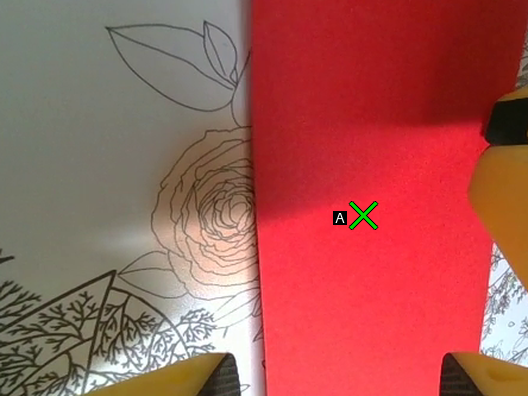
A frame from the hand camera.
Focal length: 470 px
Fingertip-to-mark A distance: 1.9 in.
